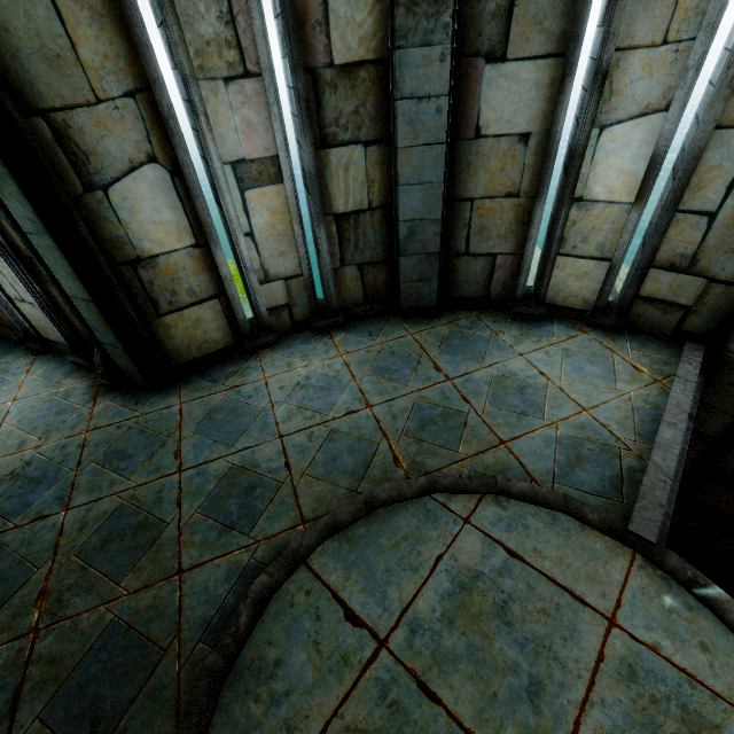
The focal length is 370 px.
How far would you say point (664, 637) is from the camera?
2.21m

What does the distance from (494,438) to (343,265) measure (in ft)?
8.71

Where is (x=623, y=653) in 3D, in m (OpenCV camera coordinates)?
(1.51, 1.69, 2.17)

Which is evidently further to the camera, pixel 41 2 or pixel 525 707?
pixel 41 2

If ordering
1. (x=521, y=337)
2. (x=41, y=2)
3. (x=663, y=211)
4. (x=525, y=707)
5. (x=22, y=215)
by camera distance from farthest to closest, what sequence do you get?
(x=521, y=337) → (x=663, y=211) → (x=22, y=215) → (x=41, y=2) → (x=525, y=707)

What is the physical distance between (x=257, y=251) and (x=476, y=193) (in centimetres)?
249

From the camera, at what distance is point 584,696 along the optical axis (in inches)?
80.4

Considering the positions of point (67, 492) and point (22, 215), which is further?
point (67, 492)

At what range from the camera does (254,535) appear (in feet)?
9.43

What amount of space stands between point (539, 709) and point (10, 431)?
526 cm

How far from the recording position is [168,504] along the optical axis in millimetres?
3137

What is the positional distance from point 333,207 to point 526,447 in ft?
10.4

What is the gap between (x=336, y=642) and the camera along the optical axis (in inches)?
91.0

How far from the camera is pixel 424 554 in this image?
2.67 metres

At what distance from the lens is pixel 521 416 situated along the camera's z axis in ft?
11.7

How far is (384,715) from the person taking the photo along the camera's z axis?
204 centimetres

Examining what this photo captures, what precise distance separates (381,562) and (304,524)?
672 mm

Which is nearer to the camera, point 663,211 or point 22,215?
point 22,215

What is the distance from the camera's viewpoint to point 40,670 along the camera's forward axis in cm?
232

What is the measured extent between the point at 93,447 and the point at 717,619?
514cm

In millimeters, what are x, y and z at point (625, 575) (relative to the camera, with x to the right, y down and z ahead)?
(1742, 1402, 2473)

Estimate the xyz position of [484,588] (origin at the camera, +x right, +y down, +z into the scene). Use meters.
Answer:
(0.79, 1.50, 2.47)

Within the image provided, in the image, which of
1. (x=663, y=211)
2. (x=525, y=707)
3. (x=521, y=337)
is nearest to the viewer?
(x=525, y=707)
